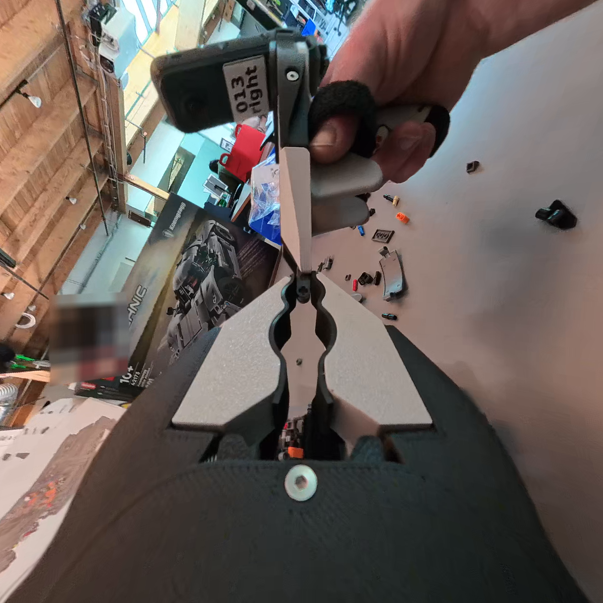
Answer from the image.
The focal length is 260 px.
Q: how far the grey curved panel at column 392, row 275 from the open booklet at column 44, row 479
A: 495 mm
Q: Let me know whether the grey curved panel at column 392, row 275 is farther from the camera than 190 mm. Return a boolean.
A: true
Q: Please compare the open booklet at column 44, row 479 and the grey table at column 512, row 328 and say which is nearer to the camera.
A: the grey table
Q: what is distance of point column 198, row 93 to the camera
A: 182 mm
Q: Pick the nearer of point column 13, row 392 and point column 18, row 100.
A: point column 18, row 100
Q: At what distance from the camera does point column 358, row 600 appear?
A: 37 mm
